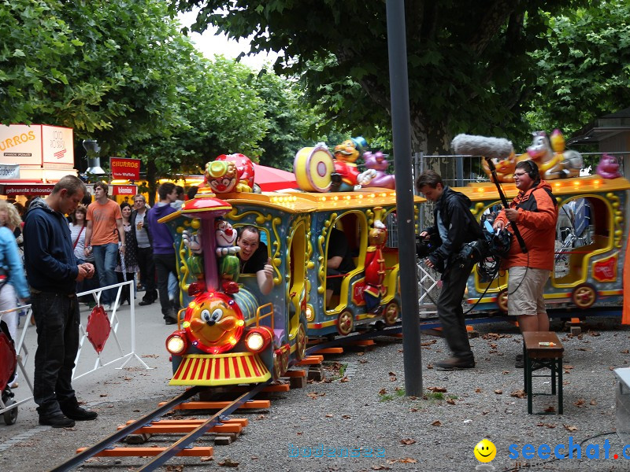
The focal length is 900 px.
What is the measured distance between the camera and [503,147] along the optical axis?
911 centimetres

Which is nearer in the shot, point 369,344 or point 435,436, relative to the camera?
point 435,436

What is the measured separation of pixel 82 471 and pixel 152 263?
10.5 m

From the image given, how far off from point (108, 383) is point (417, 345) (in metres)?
3.70

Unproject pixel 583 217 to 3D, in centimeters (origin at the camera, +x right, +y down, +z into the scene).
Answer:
(467, -32, 1579)

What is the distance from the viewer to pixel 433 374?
9417 mm

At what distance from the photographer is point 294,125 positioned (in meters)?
58.0

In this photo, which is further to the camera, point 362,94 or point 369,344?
point 362,94

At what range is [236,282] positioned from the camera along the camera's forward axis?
8.25 meters

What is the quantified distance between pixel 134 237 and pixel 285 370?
8.44 metres

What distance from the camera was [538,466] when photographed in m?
5.86

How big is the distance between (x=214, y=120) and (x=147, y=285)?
27.6 m

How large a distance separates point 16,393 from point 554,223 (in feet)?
18.7

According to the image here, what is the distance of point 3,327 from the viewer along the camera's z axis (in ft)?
27.5

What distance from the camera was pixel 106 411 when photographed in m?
8.32

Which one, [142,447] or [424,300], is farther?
[424,300]

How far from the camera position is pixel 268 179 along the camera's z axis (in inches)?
673

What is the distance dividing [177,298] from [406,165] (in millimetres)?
6582

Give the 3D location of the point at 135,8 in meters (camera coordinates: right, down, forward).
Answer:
(-5.11, -6.51, 25.74)

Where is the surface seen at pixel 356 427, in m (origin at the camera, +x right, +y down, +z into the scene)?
(0.33, 1.52, 7.18)

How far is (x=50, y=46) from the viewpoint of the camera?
16730mm

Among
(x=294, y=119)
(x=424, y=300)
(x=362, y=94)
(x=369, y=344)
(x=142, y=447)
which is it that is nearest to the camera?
(x=142, y=447)

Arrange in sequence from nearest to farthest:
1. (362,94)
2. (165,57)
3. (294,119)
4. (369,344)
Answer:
1. (369,344)
2. (362,94)
3. (165,57)
4. (294,119)
